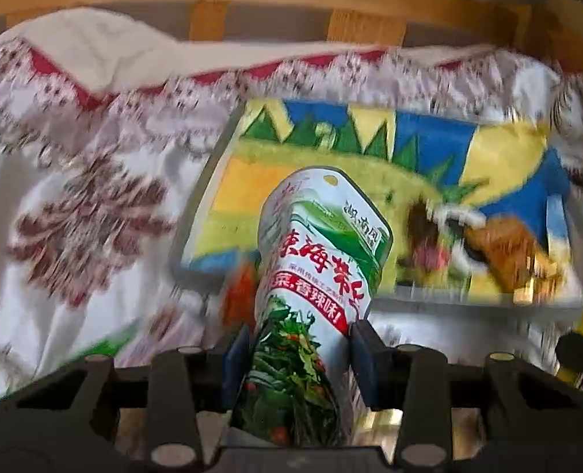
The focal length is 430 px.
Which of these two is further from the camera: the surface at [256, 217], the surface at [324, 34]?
the surface at [324, 34]
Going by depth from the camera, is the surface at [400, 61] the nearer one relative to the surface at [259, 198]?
no
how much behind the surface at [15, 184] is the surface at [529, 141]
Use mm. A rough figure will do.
60 mm
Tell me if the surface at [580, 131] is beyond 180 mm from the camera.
yes
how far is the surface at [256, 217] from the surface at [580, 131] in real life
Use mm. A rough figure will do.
394 mm
